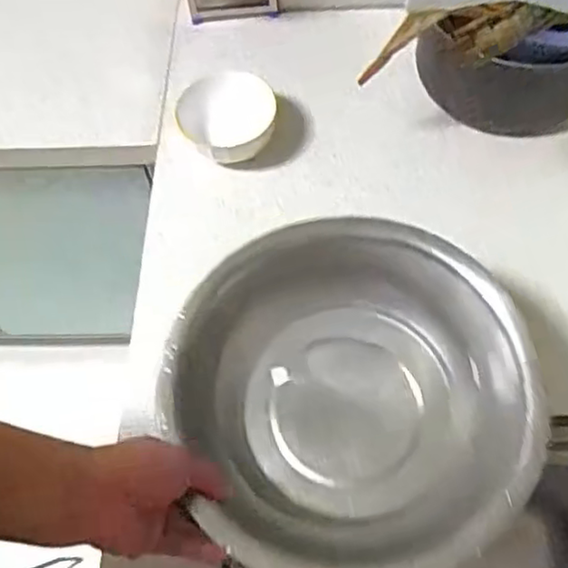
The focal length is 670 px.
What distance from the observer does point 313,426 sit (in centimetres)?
62.5

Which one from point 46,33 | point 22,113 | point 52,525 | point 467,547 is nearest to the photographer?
point 52,525

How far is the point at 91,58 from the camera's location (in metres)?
1.406

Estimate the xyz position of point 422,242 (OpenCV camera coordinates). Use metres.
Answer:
(0.129, -0.039, 0.617)

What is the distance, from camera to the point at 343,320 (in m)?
0.644

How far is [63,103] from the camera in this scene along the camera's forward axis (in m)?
1.523

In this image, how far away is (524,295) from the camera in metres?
0.708

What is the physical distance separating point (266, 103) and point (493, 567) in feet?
2.000

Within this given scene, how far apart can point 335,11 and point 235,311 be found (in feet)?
1.642

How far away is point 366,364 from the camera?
25.01 inches

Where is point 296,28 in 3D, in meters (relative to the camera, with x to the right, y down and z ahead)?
(0.018, -0.350, 0.901)

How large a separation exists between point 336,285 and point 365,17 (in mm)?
451

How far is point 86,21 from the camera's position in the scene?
4.378 ft

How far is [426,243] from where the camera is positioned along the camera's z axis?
2.020 feet

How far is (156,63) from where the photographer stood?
1.356 m

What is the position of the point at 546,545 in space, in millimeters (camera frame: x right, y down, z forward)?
(298, 295, 761)

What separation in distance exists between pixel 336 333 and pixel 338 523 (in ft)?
0.555

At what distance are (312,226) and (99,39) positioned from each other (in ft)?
3.115

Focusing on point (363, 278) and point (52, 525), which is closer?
point (52, 525)

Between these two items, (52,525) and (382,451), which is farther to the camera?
(382,451)

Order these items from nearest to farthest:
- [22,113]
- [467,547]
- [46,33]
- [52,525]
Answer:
1. [52,525]
2. [467,547]
3. [46,33]
4. [22,113]

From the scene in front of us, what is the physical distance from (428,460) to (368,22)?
59.0 centimetres

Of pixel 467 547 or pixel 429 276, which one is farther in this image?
pixel 429 276
